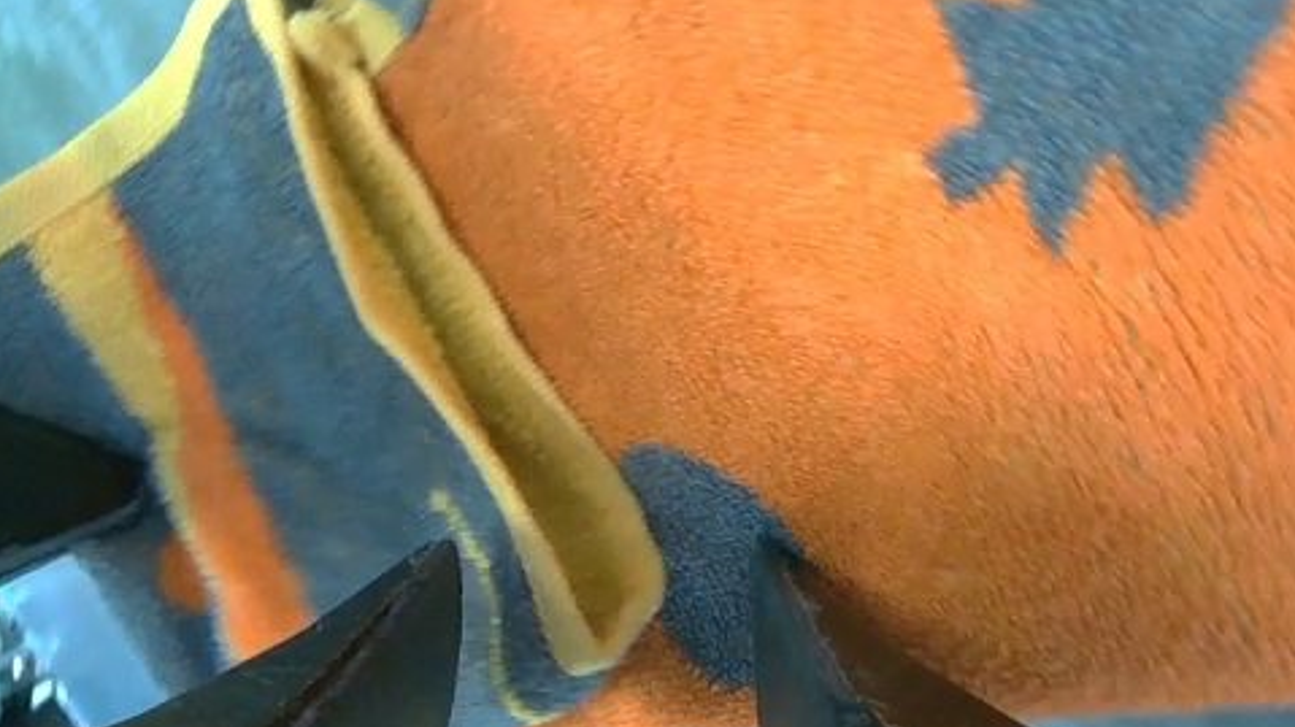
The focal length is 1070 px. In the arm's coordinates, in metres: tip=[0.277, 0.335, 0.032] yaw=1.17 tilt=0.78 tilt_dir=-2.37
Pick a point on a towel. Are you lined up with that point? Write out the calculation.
Towel: pixel (947, 193)
Going straight down, the gripper lands at: (636, 546)
Gap right in the picture ~ 0.034 m
Gap up in the picture ~ 0.059 m
Picture right, in the arm's axes = (cos(yaw), sin(yaw)) = (cos(1.17), sin(1.17)) = (0.390, 0.921)
Picture up, in the arm's axes = (-sin(yaw), cos(yaw)) = (-0.921, 0.390)
Move = gap right * picture right + gap up * picture up = 0.034 * (0.390, 0.921) + 0.059 * (-0.921, 0.390) = (-0.041, 0.054) m
New position = tip + move = (0.277, 0.335) + (-0.041, 0.054) = (0.236, 0.389) m
Distance to move = sqrt((-0.041)**2 + 0.054**2) = 0.068 m
Lined up (within 0.02 m)? 0.068 >= 0.02, so no
